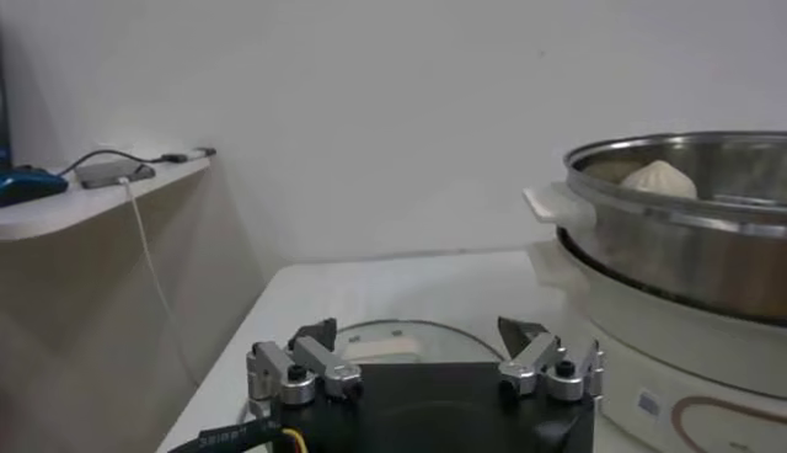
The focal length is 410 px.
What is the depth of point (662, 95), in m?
0.628
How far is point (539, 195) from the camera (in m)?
0.370
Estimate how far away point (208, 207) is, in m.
0.734
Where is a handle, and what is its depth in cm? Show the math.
Location: (561, 208)
Opposite edges: (529, 206), (593, 206)
Span in the image = 593 - 529 = 64 px
Physical span ≈ 5.1 cm
Depth = focal length × physical span / span in the image = 410 × 5.1 / 64 = 32.7 cm
